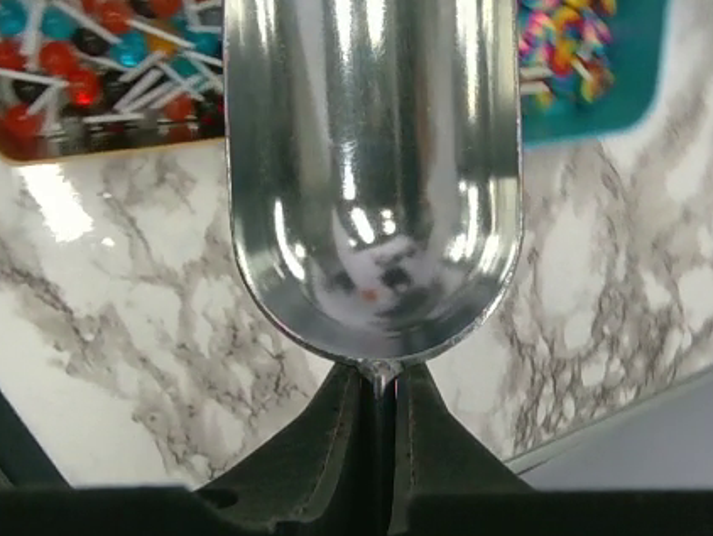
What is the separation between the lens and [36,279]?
33.8cm

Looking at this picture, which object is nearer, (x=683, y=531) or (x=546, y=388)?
(x=683, y=531)

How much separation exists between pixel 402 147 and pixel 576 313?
356mm

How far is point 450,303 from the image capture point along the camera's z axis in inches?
4.87

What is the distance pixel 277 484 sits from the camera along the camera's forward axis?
7.8cm

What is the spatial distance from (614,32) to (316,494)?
1.102 feet

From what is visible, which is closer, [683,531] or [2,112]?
[683,531]

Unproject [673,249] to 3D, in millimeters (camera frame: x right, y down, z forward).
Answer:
(218, -13, 440)

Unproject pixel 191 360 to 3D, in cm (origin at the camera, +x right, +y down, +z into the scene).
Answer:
(-9.2, 5.2, 37.9)

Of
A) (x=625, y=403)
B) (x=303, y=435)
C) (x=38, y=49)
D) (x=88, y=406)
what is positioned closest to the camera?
(x=303, y=435)

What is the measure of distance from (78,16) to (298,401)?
9.39 inches

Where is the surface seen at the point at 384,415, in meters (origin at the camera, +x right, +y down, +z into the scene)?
(0.005, 0.024, 0.106)

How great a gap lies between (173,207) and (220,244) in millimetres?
31

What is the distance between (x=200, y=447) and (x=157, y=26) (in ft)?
0.788

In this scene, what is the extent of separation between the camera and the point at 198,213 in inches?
13.57

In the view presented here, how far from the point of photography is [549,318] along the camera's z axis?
43.6cm

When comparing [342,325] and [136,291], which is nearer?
[342,325]

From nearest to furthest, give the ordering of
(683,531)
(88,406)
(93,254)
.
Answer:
(683,531) < (93,254) < (88,406)

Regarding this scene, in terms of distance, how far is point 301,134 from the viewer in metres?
0.120

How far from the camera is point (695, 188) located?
1.386 feet

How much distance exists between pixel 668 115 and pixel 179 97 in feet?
0.933

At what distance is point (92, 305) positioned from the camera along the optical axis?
1.151 feet

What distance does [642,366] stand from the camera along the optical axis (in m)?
0.481
